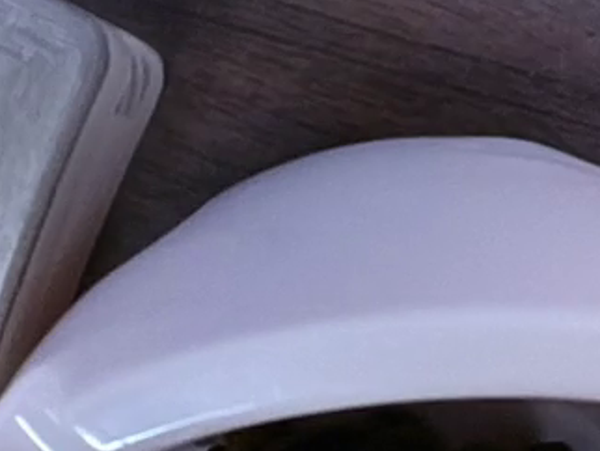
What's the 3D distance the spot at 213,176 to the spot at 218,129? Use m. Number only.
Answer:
0.008
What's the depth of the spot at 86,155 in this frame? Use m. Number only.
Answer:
0.087
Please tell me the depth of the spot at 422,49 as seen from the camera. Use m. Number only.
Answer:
0.096
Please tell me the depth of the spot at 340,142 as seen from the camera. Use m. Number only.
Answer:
0.099
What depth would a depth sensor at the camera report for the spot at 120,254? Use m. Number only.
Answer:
0.107
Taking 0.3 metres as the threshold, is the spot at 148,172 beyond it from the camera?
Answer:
no
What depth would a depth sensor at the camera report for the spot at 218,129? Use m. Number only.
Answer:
0.102
